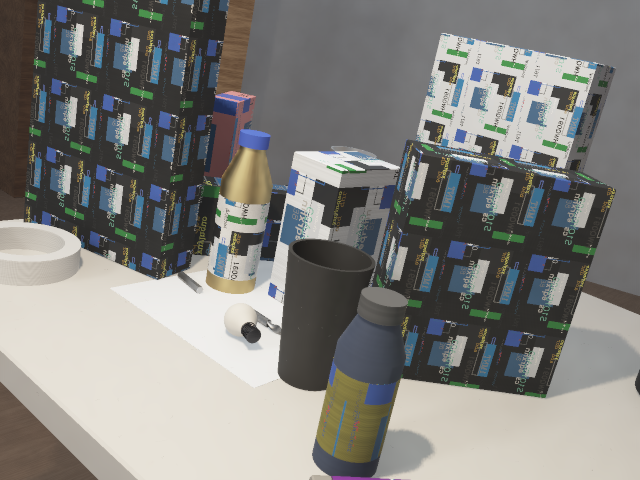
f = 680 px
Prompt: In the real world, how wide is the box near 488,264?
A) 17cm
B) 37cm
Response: A)

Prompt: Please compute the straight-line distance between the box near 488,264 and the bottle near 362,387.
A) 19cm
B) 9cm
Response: A)

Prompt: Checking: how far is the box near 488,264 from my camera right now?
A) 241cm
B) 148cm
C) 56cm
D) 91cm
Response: C)

